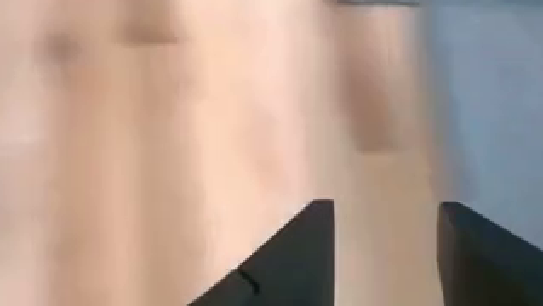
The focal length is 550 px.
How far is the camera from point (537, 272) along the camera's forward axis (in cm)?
7.2

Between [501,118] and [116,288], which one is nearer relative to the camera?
[501,118]

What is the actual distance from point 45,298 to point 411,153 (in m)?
0.224

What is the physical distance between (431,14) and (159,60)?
189mm

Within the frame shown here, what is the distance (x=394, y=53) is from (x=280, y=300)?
329 mm

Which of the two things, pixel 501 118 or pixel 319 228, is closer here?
pixel 319 228

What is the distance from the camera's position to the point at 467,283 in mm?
85

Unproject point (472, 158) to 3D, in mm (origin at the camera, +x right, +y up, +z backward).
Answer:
(77, -2, -207)

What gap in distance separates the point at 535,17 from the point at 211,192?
0.649 ft

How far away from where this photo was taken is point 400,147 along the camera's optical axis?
0.352 meters

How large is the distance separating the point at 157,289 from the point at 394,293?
13.3 centimetres

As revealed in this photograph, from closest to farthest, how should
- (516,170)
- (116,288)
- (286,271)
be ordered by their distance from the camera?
(286,271) → (516,170) → (116,288)

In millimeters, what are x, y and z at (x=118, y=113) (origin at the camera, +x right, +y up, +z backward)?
(-90, 24, -340)

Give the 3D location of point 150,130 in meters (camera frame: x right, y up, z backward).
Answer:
(-0.070, 0.014, -0.339)

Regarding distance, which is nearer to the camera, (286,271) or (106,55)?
(286,271)

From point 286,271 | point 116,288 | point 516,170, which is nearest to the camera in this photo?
point 286,271

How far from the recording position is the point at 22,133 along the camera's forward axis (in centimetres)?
33.1

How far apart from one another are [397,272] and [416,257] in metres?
0.015

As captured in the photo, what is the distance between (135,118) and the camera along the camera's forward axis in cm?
34.0

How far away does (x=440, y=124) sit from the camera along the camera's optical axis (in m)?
0.212

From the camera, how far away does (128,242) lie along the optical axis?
1.041 feet

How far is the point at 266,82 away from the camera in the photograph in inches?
14.05

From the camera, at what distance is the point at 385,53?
373 millimetres
